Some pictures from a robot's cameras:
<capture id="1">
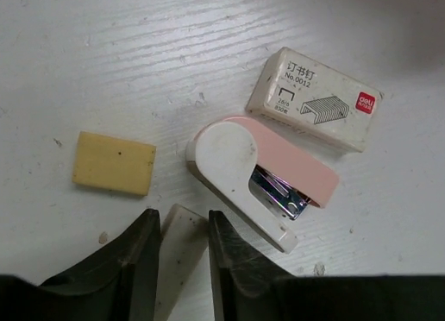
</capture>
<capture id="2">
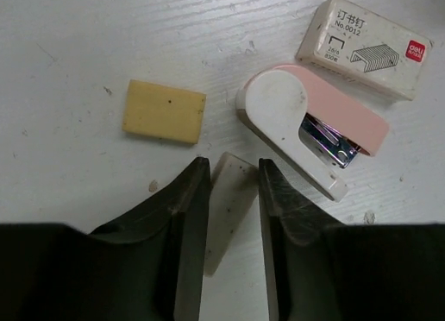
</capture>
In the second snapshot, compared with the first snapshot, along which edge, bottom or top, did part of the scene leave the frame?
top

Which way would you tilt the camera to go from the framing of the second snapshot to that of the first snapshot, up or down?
up

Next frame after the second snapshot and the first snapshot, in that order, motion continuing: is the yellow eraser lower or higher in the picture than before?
lower

